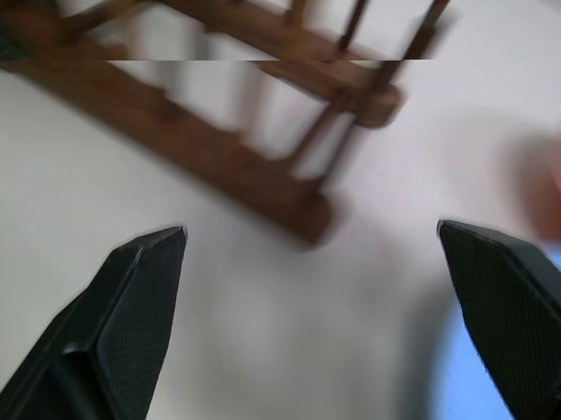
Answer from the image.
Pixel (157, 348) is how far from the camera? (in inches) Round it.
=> 3 inches
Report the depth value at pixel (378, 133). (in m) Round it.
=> 0.23 meters
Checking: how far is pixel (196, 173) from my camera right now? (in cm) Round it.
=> 18 centimeters
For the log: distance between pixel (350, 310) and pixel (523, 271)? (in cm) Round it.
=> 11 centimeters
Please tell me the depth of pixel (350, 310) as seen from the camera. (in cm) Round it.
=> 17 centimeters
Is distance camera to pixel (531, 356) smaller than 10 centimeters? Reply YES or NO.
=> YES
